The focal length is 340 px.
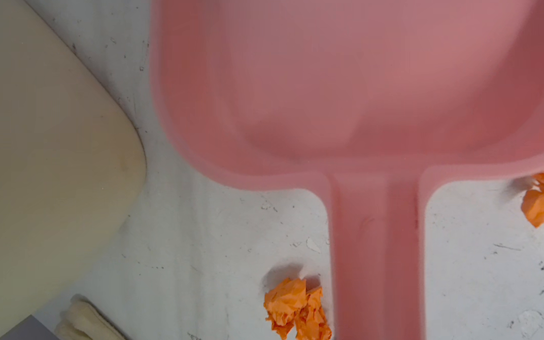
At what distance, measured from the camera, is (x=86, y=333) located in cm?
38.0

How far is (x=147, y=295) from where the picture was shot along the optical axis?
0.323 m

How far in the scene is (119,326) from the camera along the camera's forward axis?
368mm

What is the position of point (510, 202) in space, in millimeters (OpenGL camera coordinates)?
(115, -14, -146)

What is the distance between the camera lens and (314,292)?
8.49 inches

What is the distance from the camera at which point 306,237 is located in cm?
21.5

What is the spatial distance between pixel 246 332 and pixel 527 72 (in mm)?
254

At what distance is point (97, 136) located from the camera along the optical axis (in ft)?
0.746

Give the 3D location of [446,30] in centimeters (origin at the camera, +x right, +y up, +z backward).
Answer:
(6.6, 4.9, -12.2)

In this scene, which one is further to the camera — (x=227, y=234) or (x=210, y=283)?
(x=210, y=283)

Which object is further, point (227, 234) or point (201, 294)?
point (201, 294)

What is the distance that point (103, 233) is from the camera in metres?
0.251

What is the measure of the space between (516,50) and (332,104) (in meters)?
0.071

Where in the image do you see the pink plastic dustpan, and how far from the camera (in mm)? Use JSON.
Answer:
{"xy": [391, 47], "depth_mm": 132}

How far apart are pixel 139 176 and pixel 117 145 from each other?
0.083 ft

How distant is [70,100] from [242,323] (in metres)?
0.181

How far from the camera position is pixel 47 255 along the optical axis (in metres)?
0.210

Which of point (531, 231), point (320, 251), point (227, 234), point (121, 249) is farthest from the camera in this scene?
point (121, 249)
